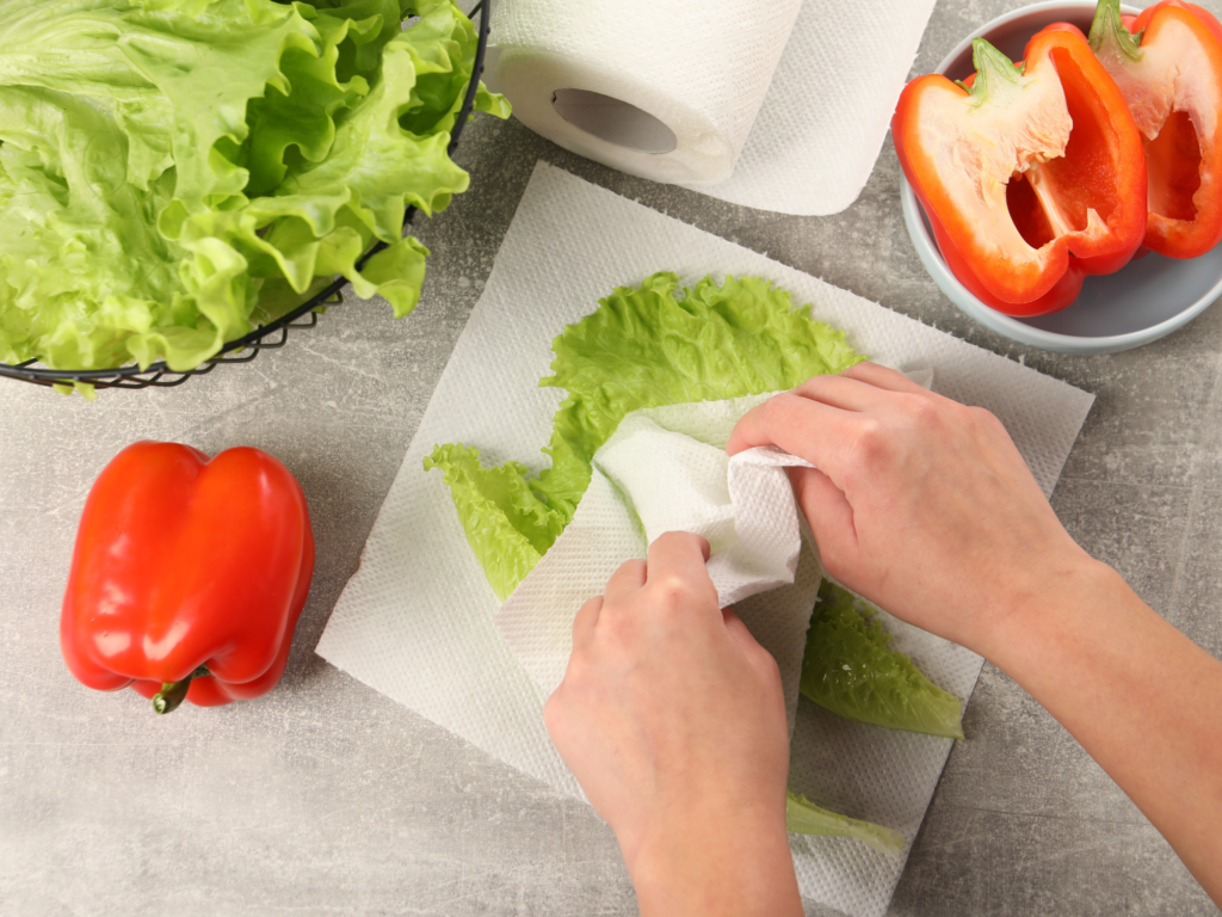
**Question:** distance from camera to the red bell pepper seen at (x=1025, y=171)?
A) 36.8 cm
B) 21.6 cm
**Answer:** A

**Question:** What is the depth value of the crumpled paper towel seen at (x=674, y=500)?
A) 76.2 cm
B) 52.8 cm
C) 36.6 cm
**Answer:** C

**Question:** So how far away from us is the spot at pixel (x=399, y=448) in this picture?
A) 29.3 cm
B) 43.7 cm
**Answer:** B

